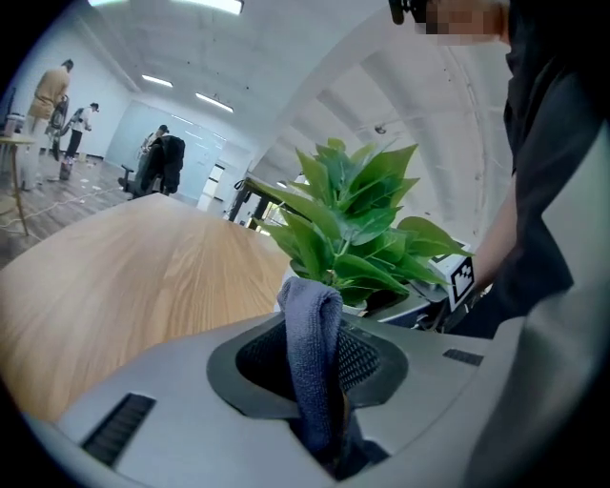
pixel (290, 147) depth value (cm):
486.0
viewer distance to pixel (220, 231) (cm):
47.3
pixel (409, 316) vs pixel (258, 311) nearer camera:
pixel (409, 316)
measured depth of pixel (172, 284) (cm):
15.5
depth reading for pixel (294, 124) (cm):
358.3
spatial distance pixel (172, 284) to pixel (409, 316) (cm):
31.0
